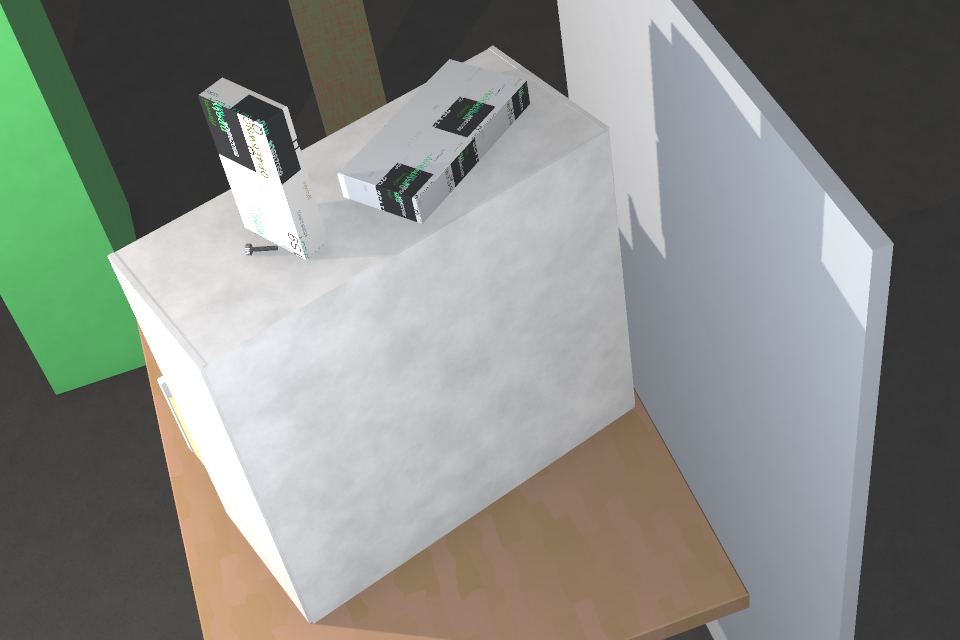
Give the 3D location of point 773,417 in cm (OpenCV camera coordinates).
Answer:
(34.8, 11.6, 164.7)

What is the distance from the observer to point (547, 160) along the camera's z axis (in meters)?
1.428

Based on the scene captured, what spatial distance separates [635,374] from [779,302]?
81.5 cm

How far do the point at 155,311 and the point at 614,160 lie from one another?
830 mm

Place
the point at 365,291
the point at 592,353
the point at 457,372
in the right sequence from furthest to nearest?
the point at 592,353 → the point at 457,372 → the point at 365,291

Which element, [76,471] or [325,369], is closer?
[325,369]

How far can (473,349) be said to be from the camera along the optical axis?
4.966ft

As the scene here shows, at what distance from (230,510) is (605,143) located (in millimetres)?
649

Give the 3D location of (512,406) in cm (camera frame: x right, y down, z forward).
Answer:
(3.8, 10.0, 161.4)

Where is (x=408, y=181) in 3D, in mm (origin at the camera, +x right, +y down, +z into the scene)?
(-71, -138, 1385)

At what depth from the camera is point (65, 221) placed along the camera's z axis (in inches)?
106.82

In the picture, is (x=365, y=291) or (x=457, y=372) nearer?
(x=365, y=291)

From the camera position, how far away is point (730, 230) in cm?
157.4

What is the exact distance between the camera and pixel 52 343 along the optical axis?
114.41 inches

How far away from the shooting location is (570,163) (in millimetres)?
1441

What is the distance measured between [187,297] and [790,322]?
629 millimetres

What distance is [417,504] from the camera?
1609mm

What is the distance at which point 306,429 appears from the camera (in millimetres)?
1424

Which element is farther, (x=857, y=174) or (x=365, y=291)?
(x=857, y=174)

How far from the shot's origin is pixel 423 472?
1582 millimetres

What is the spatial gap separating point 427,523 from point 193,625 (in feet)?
3.515

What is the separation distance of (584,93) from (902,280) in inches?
45.82

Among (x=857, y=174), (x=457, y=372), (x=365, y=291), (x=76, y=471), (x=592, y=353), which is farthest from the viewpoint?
(x=857, y=174)
